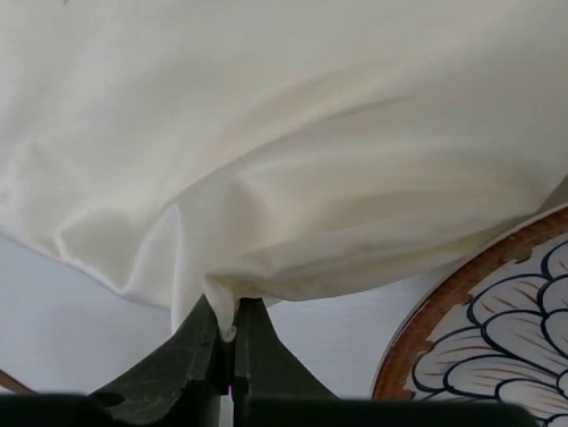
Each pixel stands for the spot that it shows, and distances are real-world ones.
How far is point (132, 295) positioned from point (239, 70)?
0.117 m

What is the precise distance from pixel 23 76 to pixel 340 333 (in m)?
0.175

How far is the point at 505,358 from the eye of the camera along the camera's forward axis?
175 mm

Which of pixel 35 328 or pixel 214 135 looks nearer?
pixel 214 135

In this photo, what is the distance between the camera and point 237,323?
0.382 feet

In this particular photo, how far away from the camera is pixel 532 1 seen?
144mm

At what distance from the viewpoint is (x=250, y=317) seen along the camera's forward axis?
11.9cm

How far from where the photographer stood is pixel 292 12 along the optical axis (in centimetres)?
17.0

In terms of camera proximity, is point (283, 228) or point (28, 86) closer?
point (283, 228)

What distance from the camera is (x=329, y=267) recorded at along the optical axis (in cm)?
15.4

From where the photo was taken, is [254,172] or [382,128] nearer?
[382,128]

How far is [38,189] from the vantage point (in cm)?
24.1

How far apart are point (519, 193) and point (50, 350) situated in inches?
10.48

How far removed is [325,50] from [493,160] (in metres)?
0.062

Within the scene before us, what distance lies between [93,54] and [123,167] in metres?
0.047

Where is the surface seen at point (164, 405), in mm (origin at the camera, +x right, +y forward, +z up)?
(-16, 69, -26)

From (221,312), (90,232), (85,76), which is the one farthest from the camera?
(90,232)

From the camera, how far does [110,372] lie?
0.924 feet

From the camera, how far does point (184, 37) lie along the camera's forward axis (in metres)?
0.186

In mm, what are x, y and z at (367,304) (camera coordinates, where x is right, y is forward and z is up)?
(32, 199, -35)

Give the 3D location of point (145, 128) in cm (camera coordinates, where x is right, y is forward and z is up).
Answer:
(-5.6, 20.8, 3.4)

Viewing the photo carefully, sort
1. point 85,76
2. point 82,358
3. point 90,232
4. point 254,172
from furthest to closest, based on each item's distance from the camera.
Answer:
1. point 82,358
2. point 90,232
3. point 85,76
4. point 254,172

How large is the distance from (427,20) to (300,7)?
4.0 centimetres
